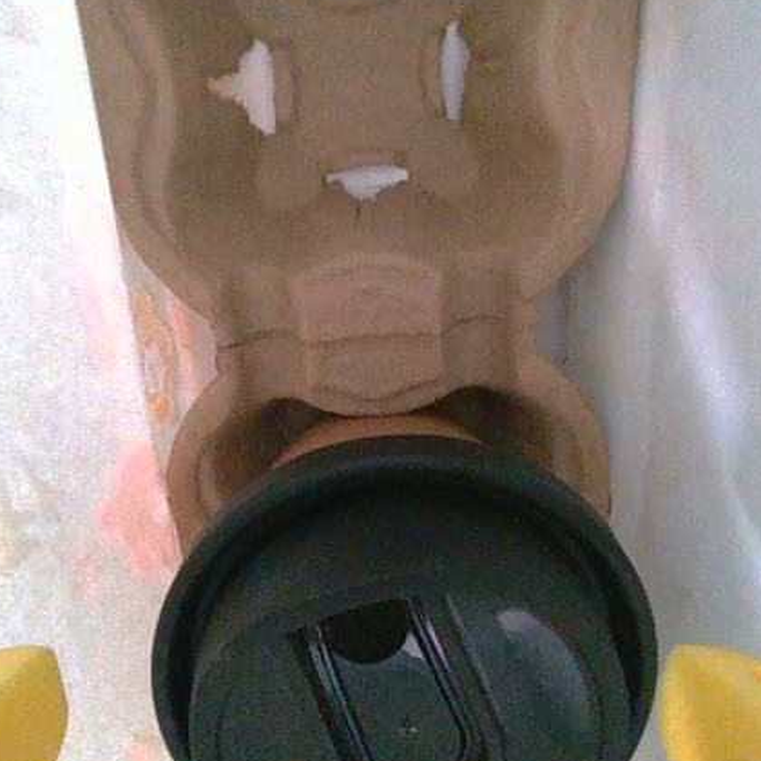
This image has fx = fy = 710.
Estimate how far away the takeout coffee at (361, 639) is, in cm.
11.3
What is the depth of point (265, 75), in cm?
16.0
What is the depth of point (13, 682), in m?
0.081
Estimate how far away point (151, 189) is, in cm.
14.0
